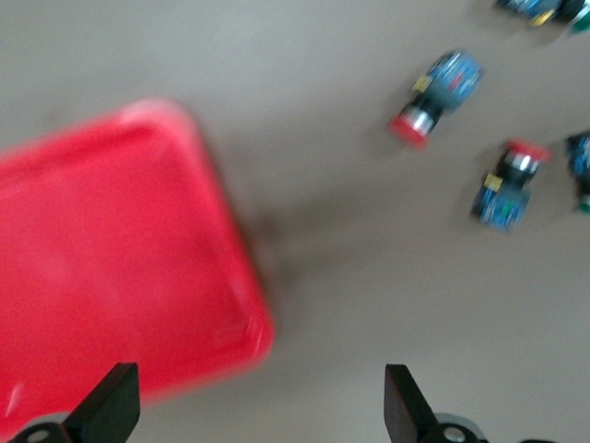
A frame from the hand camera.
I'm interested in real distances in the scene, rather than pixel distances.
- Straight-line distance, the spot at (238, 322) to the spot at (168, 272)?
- That's roughly 88 millimetres.
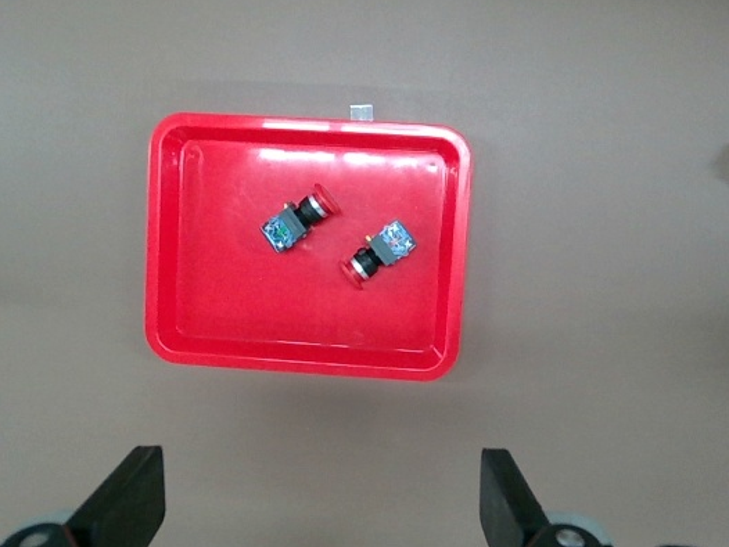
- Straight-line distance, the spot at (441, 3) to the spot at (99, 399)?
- That's roughly 577 millimetres.
